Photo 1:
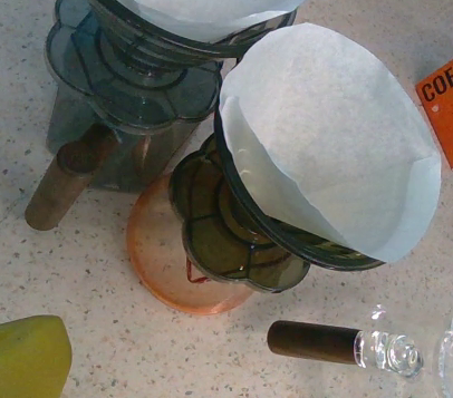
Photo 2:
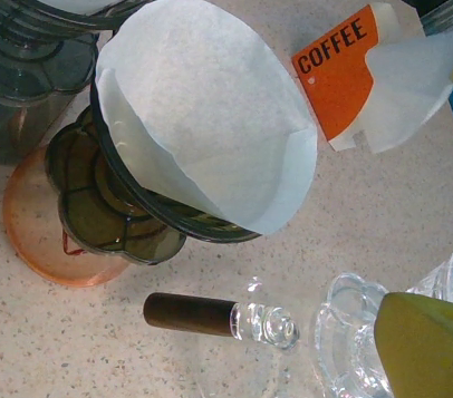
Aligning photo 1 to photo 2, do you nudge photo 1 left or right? left
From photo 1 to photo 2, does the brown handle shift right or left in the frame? left
